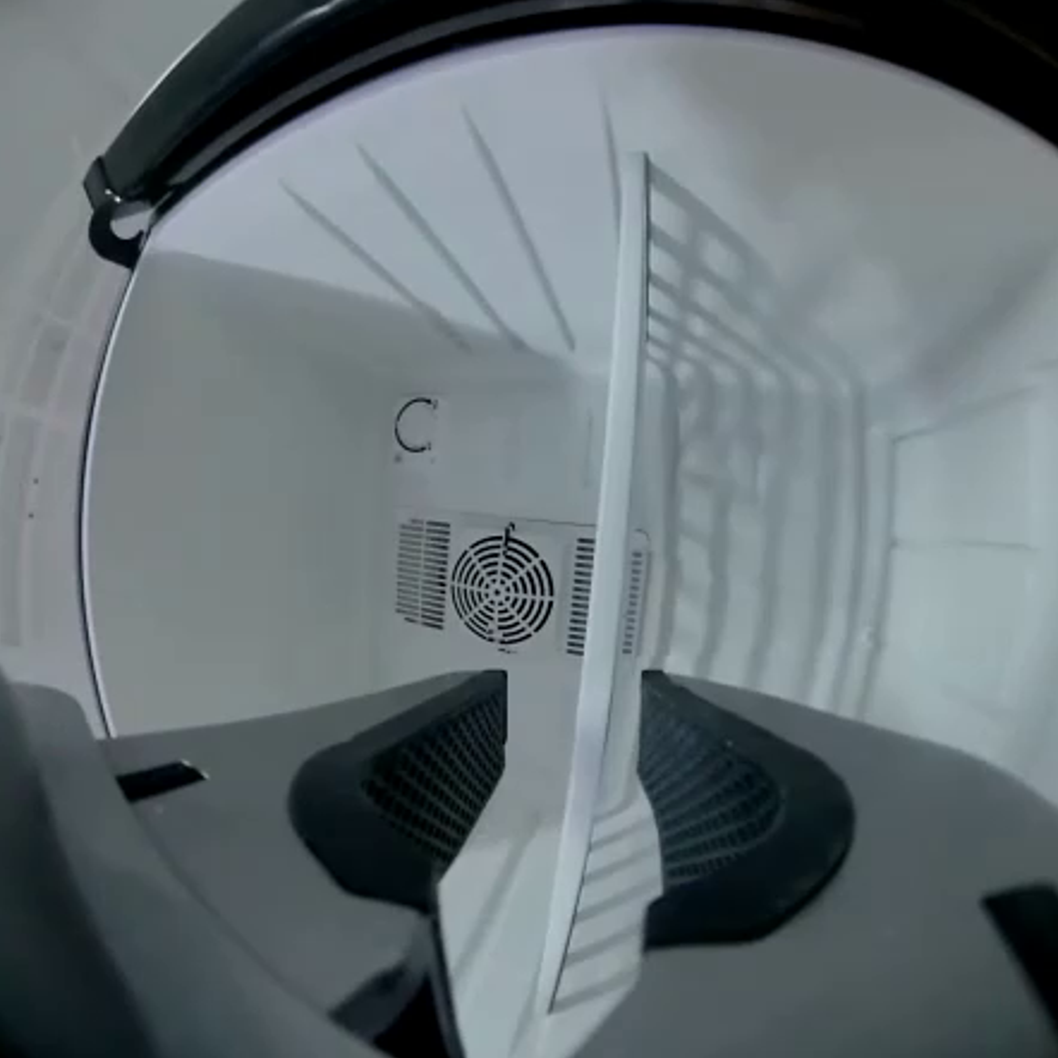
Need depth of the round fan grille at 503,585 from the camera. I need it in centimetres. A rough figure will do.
25

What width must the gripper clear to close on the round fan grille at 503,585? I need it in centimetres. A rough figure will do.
8

